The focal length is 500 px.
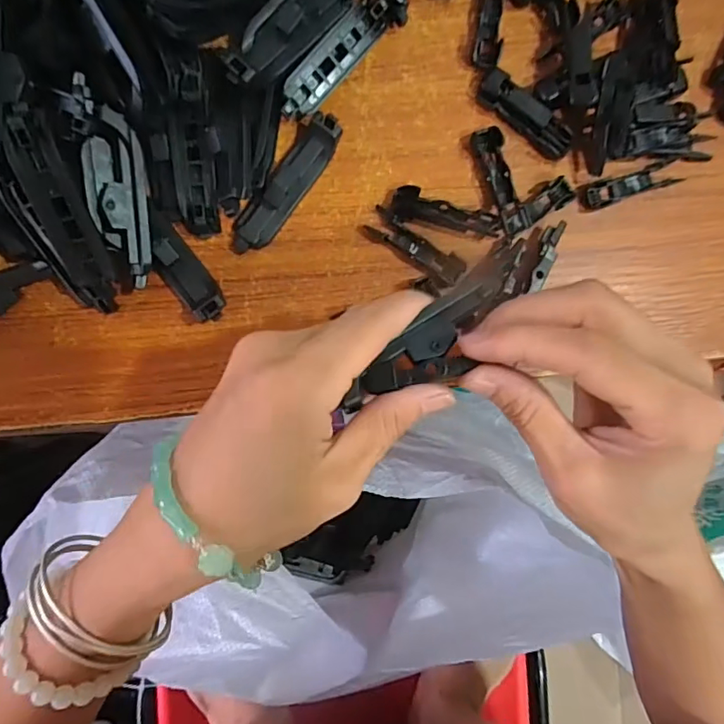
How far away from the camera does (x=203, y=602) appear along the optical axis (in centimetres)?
37.4

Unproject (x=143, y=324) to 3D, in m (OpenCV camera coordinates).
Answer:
(-0.107, -0.018, 0.248)

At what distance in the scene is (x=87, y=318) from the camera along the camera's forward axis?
245 mm

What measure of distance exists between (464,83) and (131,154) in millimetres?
168

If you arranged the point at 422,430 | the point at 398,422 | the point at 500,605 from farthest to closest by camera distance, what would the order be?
the point at 500,605
the point at 422,430
the point at 398,422

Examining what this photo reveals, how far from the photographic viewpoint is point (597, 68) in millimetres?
241

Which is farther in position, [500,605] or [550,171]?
[500,605]

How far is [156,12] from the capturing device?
0.206 metres

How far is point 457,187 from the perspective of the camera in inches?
10.23

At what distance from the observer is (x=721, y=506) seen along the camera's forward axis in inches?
33.27

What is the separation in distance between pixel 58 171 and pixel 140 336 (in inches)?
3.12

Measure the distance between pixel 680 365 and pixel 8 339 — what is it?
0.286 meters

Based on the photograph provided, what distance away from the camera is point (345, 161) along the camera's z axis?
10.03 inches

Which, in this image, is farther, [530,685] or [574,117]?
[530,685]

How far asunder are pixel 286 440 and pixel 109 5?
0.207 meters

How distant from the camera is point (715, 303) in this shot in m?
0.272

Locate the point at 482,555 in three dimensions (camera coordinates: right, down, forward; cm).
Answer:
(10.7, 17.2, 44.2)

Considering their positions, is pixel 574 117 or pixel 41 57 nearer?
pixel 41 57

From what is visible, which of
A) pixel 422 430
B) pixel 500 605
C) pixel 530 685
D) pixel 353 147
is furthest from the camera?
pixel 530 685

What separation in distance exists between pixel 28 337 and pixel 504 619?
0.365 meters

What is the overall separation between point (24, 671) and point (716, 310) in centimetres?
36.5

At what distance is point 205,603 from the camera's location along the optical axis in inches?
14.72

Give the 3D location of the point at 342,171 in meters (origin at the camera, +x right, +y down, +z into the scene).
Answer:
(-0.010, -0.098, 0.255)
